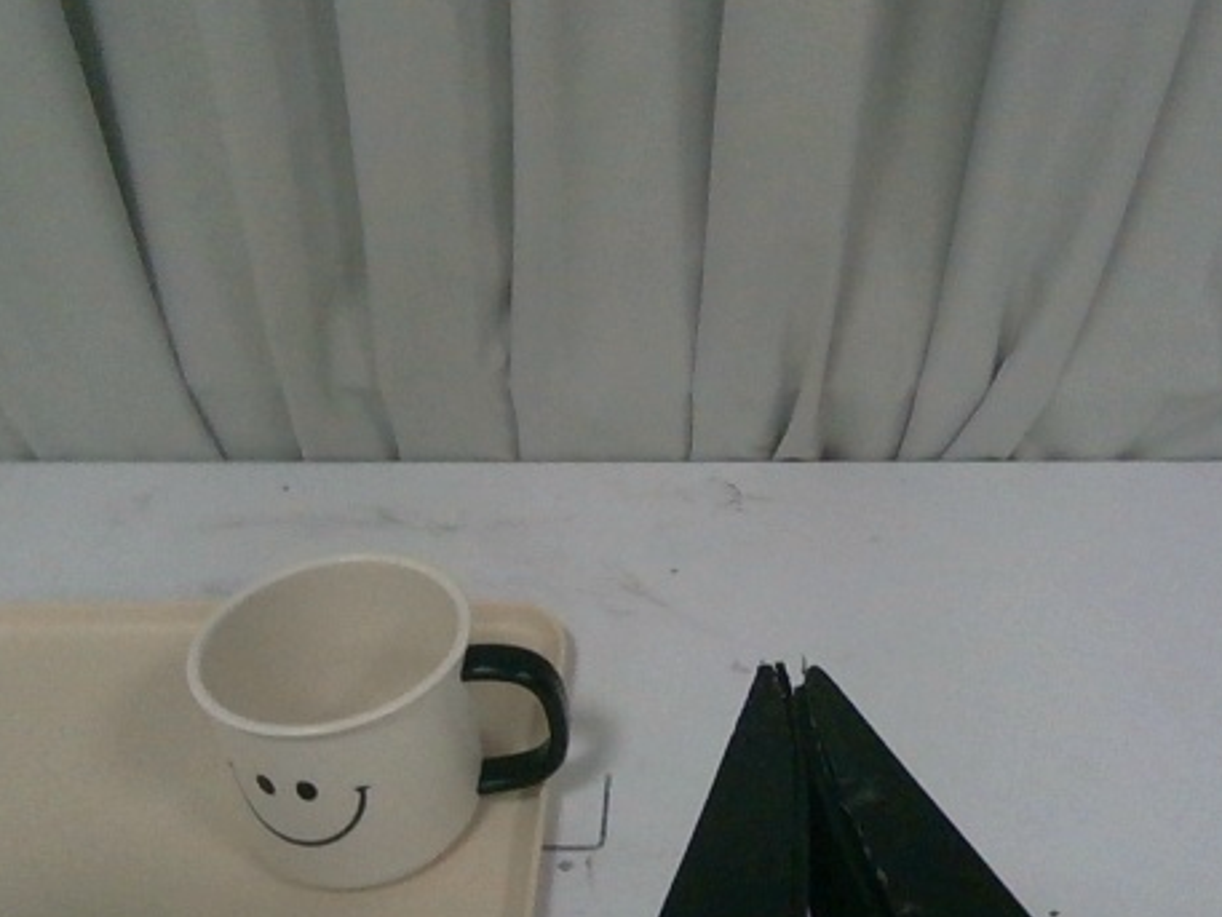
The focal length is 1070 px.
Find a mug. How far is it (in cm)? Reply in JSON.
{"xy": [330, 669], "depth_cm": 42.6}
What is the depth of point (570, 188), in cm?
51.9
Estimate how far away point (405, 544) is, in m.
0.57
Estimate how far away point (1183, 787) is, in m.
0.43
